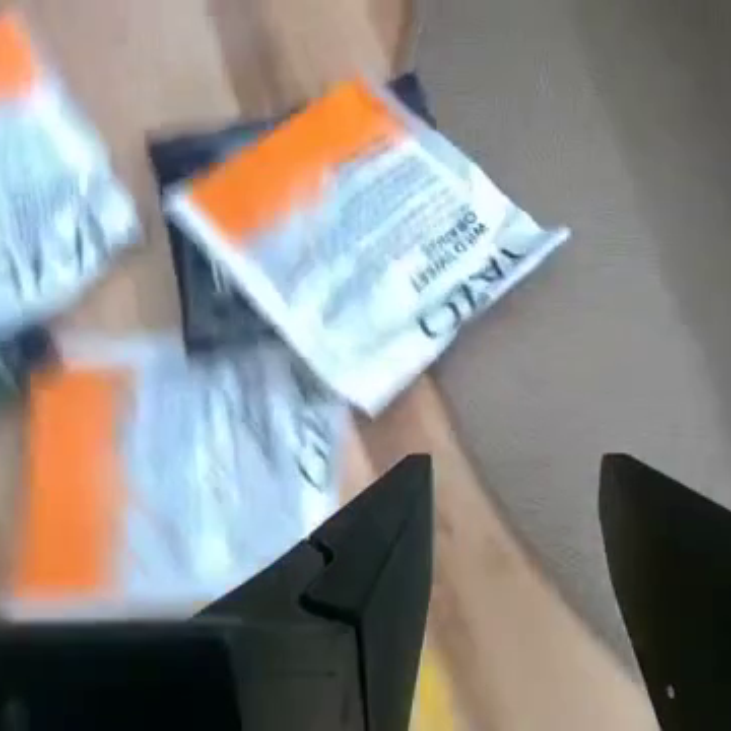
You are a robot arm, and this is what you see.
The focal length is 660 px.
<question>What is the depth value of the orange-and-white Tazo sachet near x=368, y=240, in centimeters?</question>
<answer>16.6</answer>
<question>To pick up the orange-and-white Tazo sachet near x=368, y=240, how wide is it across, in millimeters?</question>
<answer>64</answer>
